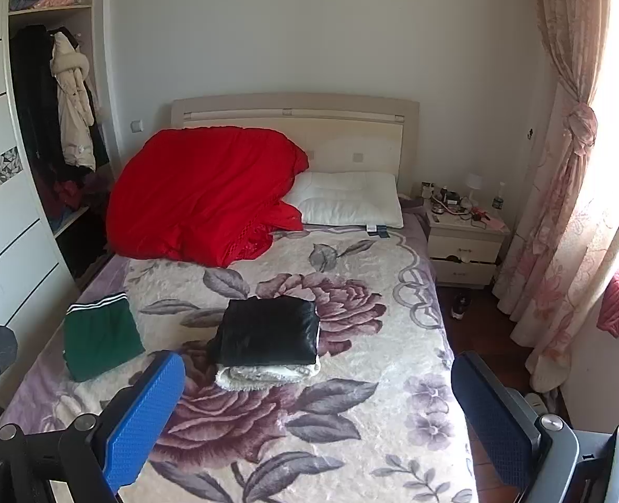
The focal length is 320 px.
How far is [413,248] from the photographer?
1.551 metres

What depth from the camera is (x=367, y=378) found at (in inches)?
37.65

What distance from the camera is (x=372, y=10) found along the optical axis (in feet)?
4.547

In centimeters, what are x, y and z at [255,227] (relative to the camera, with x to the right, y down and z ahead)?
(-26.0, -11.7, 155.4)

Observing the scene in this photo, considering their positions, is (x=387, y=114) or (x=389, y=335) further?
(x=387, y=114)

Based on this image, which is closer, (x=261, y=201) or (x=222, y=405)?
(x=222, y=405)

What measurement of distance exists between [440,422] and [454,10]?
1946 millimetres

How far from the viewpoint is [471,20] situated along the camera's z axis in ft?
4.311

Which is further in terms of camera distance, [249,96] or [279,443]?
[249,96]

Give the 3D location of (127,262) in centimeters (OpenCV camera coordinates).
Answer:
(-89.6, 4.7, 142.9)

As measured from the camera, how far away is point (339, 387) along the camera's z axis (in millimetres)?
931

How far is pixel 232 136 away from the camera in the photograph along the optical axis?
1.657 m

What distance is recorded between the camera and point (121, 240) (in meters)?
1.474

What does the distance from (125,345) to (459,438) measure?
3.707 feet

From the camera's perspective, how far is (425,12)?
1.345 meters

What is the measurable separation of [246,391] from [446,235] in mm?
1403

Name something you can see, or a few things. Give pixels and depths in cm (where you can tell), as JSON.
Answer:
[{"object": "floral bed", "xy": [319, 456], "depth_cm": 74.7}, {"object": "cluttered nightstand", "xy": [467, 236], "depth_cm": 175.9}, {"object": "folded black garment", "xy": [270, 329]}]

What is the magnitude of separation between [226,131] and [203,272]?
80.6 cm
